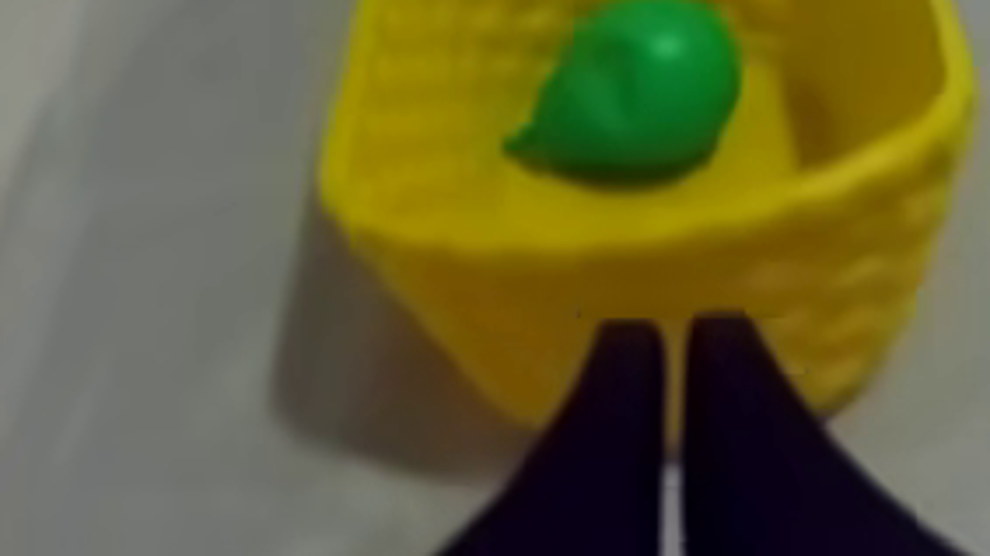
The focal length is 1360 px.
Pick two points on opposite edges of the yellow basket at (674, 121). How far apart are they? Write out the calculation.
Real span ~ 18.7 cm
Endpoints: (325, 135), (968, 111)
Span in the image = sqrt((968 - 325)**2 + (135 - 111)**2) = 643 px
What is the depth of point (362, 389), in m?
0.463
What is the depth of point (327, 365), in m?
0.475
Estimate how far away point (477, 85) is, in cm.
54.0
